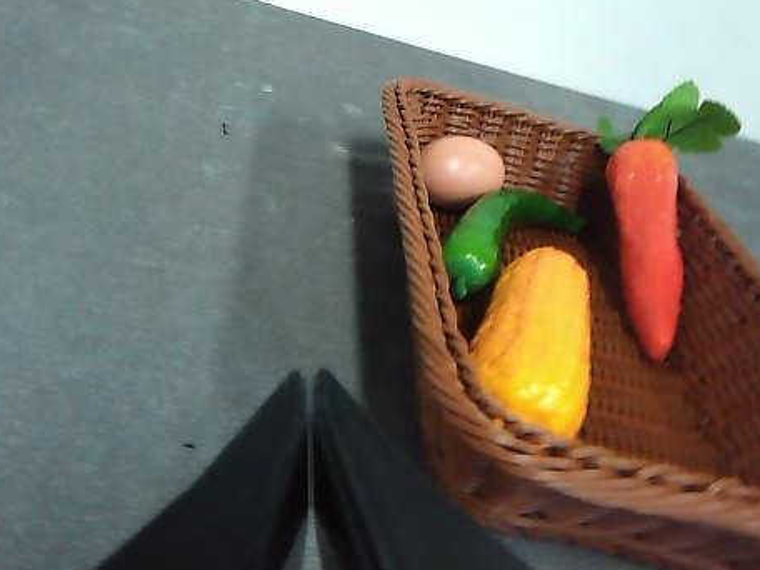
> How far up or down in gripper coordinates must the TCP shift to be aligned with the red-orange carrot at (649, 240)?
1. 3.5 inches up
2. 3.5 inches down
2. 3.5 inches down
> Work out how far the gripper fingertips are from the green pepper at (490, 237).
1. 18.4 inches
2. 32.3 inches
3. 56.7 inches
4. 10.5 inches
4. 10.5 inches
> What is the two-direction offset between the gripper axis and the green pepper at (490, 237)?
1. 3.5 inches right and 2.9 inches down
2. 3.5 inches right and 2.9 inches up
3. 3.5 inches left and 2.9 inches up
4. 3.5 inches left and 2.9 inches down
1. 3.5 inches right and 2.9 inches down
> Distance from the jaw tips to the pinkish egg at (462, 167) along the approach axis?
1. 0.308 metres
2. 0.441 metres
1. 0.308 metres
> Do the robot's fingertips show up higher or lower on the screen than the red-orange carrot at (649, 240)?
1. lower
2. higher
1. lower
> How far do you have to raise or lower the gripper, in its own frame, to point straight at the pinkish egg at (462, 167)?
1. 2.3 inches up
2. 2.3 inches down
2. 2.3 inches down
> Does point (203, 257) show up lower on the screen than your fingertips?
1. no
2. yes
1. no
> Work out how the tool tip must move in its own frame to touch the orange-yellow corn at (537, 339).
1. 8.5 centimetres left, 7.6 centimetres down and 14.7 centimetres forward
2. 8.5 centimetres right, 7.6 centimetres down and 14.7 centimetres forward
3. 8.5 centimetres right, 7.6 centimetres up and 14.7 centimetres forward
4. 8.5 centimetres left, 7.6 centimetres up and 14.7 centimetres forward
2. 8.5 centimetres right, 7.6 centimetres down and 14.7 centimetres forward
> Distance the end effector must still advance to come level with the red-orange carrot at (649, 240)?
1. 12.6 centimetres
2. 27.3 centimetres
2. 27.3 centimetres
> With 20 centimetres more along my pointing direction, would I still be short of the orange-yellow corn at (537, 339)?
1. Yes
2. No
2. No
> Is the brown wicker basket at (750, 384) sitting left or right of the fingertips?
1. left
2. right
2. right
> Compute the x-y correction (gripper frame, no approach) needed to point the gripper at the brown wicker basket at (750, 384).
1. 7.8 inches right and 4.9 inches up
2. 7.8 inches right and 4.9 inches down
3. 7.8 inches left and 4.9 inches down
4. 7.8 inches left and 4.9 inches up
2. 7.8 inches right and 4.9 inches down
